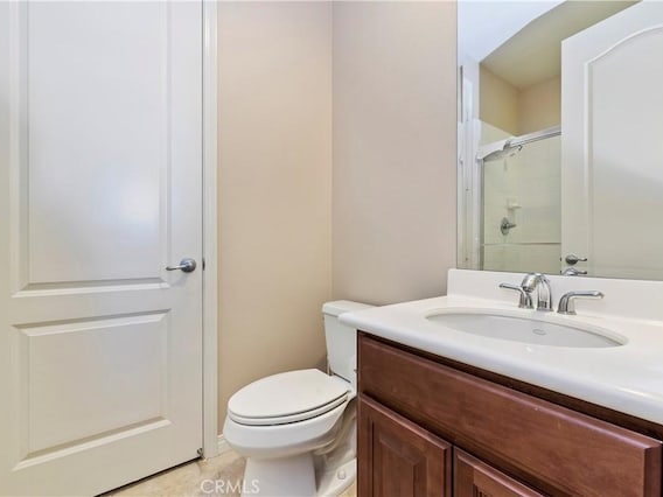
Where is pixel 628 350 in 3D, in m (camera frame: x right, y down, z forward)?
(0.51, 0.18, 0.57)

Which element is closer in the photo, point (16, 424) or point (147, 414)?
point (16, 424)

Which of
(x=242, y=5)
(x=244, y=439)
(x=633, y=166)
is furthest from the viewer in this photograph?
(x=242, y=5)

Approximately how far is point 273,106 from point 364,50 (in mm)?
523

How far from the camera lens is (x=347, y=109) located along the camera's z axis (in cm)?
172

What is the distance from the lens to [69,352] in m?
1.18

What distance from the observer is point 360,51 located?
1640 mm

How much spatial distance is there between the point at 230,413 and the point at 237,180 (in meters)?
0.99

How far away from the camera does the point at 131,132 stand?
130cm

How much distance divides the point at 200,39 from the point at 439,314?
1.50 m

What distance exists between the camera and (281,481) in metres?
1.15

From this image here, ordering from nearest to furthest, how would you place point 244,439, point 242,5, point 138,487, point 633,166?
point 633,166 < point 244,439 < point 138,487 < point 242,5

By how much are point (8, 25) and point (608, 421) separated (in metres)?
1.86

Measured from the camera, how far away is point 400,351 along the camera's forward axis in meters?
0.74

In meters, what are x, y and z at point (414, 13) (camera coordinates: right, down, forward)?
(0.35, -0.98, 1.37)

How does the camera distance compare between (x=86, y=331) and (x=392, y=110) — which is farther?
(x=392, y=110)

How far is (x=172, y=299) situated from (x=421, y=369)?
44.2 inches

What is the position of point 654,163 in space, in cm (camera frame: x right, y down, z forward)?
(79, -21, 82)

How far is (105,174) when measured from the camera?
1247mm

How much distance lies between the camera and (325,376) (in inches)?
54.4

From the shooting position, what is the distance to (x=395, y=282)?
4.83 feet

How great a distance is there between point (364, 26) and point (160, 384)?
1.89m
